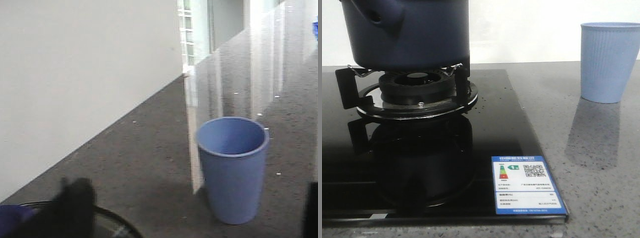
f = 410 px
Which one is less deep in the scene, pixel column 228, row 124 or pixel column 70, row 124?
It looks like pixel column 228, row 124 is nearer.
Tell me how far into the scene the pale blue cup @ column 232, row 168 sits, measured from the camera. Give it in centimeters. No need to be exact.
Looks like 43 centimeters.
What is the distance between the camera and pixel column 306, row 120 in centimeters? No need to be exact.
It's roughly 67 centimeters from the lens.
What's the depth of pixel column 286, row 229 in this frame in centimeters? No need to be exact.
The depth is 47 centimeters.
For this image, is the camera closer to pixel column 275, row 165 or not, when compared with pixel column 216, row 149? Return a boolean.
false
I want to know how far pixel column 150, row 138 is from the camera. Give it in centimeters. No need to be exact.
Approximately 66 centimeters.
